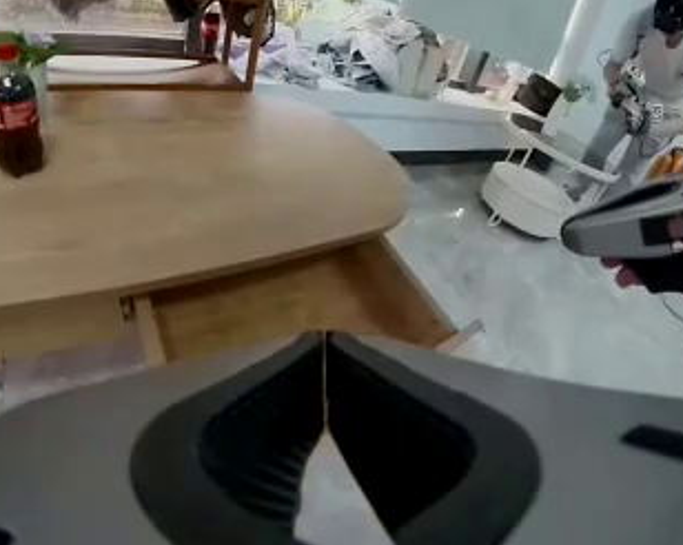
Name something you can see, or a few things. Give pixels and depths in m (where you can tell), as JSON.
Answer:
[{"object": "cola bottle", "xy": [12, 114]}, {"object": "open drawer", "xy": [284, 304], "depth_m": 0.461}]

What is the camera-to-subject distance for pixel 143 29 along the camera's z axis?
0.853 metres

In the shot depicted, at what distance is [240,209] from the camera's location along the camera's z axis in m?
0.399

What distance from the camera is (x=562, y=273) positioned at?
55.06 inches

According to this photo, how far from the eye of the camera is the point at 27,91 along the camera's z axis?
249 mm

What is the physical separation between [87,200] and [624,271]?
52.0 centimetres

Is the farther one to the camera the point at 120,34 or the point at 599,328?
the point at 599,328

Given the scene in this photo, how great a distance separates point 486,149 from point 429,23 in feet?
3.221

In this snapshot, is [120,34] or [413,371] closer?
[413,371]

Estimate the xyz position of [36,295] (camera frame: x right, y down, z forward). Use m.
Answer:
(-0.261, 0.037, 0.237)

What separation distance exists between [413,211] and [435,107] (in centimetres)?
55.7

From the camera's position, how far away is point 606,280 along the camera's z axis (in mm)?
1470

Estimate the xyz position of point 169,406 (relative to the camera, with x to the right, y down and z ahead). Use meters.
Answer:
(-0.039, 0.033, 0.075)

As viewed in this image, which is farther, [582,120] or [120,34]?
[582,120]

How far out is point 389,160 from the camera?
620mm

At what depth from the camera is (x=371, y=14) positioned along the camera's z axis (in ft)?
3.636

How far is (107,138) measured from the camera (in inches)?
16.11

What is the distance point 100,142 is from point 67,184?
0.370ft
